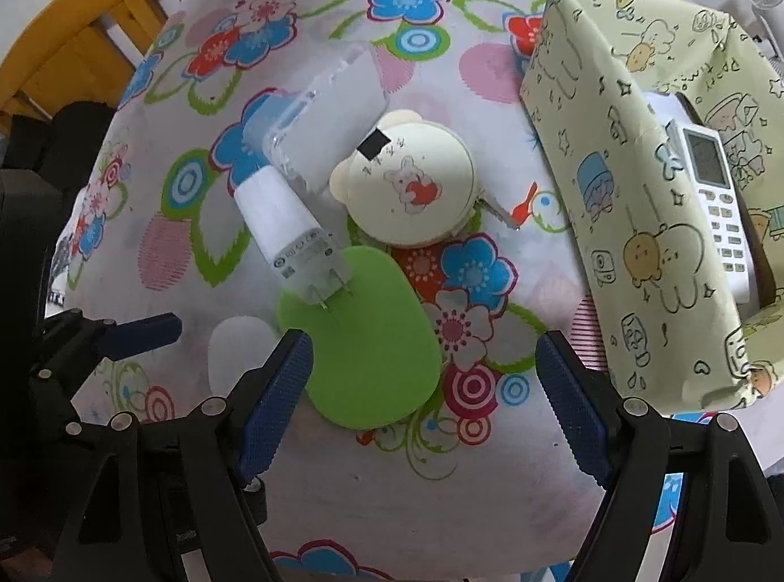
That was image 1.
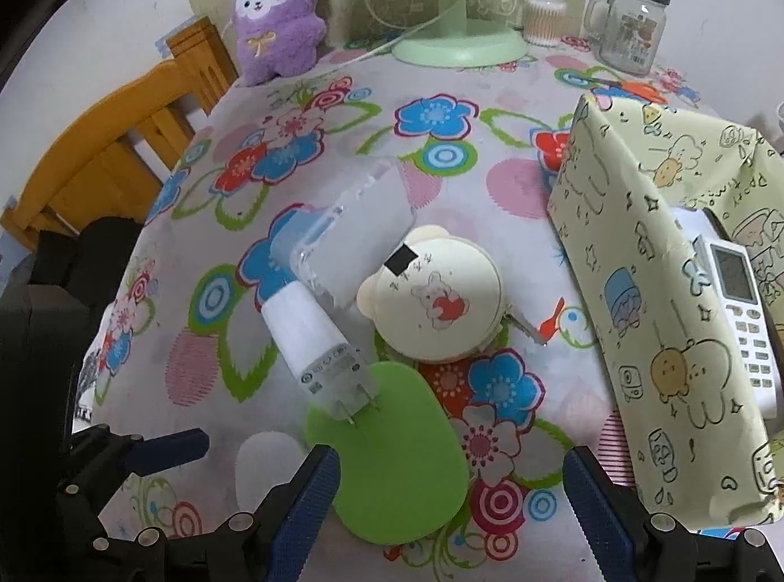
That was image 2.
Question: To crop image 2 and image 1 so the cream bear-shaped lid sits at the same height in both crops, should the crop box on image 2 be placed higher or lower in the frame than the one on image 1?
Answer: lower

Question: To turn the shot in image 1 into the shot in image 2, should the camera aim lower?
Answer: no

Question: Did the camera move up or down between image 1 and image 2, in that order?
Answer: up

